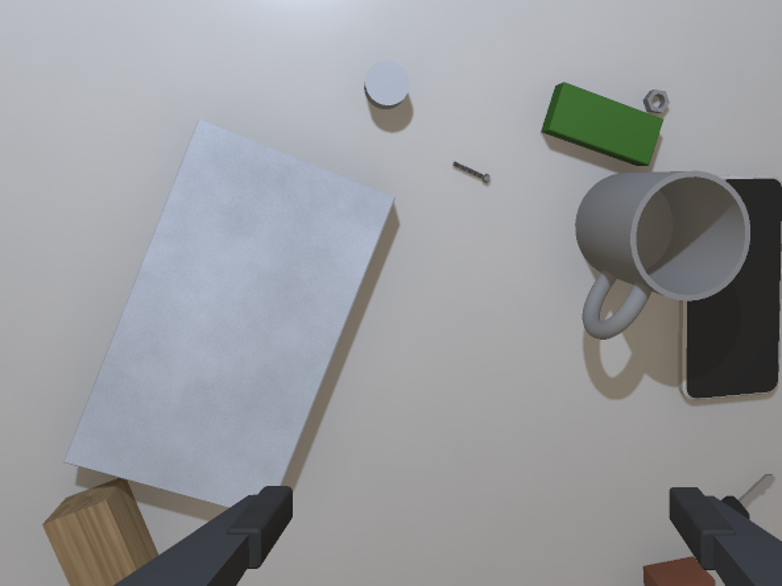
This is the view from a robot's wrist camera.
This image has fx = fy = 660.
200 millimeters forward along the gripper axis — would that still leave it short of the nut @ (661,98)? Yes
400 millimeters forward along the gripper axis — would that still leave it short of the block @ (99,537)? No
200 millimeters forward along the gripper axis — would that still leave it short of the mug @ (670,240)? Yes
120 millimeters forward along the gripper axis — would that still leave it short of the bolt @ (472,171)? Yes
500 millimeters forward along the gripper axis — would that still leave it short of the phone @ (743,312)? No
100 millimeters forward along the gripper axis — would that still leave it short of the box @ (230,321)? Yes
